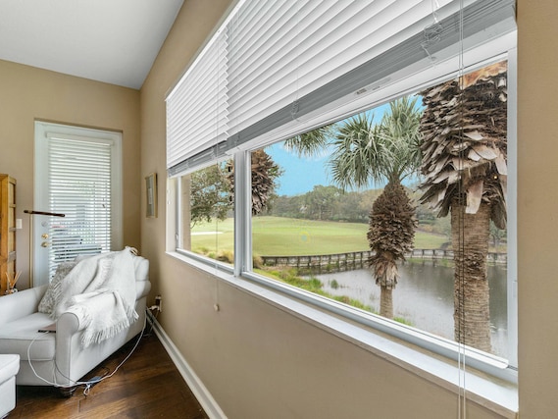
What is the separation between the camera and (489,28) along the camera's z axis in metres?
0.56

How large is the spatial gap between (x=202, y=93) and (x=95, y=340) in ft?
6.09

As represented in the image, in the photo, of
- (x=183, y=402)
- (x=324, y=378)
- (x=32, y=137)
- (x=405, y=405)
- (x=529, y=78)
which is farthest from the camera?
(x=32, y=137)

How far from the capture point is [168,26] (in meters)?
2.38

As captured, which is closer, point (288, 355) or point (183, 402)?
point (288, 355)

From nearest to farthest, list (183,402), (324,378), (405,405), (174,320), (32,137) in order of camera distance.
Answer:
(405,405)
(324,378)
(183,402)
(174,320)
(32,137)

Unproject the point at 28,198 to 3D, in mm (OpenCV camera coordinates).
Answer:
(-2657, -114, 2895)

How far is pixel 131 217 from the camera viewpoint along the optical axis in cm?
343

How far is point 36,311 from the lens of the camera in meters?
2.26

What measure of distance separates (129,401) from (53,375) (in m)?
0.53

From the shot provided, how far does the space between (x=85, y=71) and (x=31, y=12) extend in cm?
89

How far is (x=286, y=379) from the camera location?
1045mm

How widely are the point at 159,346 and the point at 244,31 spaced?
8.55ft

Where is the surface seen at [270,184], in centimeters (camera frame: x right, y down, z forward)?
(-4, -12, 138)

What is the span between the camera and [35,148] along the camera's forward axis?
294cm

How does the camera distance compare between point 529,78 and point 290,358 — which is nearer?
point 529,78

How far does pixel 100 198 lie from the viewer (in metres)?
3.32

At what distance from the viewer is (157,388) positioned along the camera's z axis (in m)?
1.93

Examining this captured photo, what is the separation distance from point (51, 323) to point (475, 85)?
9.08 feet

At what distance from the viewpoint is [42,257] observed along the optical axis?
2971mm

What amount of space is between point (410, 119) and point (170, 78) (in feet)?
7.53

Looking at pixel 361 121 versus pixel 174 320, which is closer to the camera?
pixel 361 121

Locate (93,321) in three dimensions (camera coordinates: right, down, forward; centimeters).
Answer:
(-126, 76, 186)
